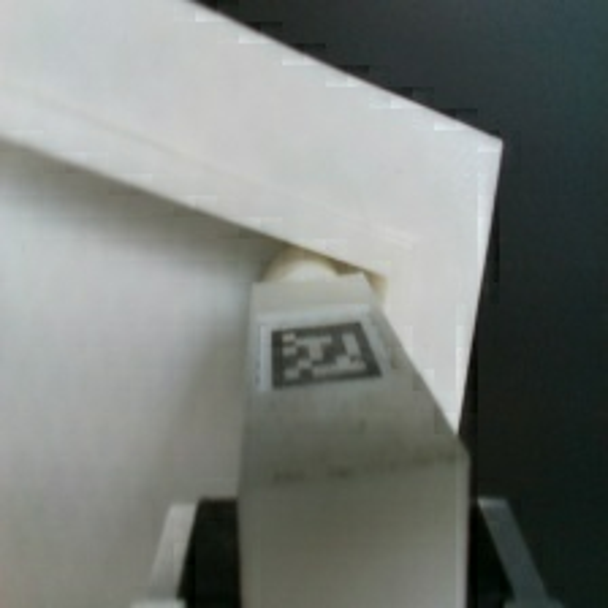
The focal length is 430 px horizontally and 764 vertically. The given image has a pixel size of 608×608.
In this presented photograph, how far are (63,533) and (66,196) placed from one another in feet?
0.21

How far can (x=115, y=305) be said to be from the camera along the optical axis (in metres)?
0.14

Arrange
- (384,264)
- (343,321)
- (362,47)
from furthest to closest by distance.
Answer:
1. (362,47)
2. (384,264)
3. (343,321)

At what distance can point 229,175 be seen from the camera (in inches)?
4.26

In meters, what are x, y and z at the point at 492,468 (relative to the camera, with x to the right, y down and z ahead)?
(0.069, 0.035, 0.161)

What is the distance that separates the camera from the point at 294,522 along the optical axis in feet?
0.20

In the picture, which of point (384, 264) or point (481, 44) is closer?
point (384, 264)

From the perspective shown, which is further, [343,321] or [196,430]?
[196,430]

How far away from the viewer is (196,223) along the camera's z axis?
0.13 meters

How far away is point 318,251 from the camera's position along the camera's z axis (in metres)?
0.11

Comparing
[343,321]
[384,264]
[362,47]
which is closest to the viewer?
[343,321]

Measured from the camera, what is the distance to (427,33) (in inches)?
5.40

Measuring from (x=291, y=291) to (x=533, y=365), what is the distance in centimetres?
10.0

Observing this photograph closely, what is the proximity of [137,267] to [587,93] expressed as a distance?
5.98 inches

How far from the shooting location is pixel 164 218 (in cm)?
13.2

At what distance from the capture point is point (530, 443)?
16.1 cm

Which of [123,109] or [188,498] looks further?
[188,498]

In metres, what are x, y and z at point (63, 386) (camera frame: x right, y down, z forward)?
(-0.078, 0.016, 0.137)

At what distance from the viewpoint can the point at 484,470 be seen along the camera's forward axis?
0.16 m

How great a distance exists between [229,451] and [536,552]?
120mm

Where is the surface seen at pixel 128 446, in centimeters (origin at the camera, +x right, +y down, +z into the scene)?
(-5.9, 2.7, 14.1)

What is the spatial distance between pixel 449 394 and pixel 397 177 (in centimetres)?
3.9

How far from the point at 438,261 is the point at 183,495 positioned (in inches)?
3.68
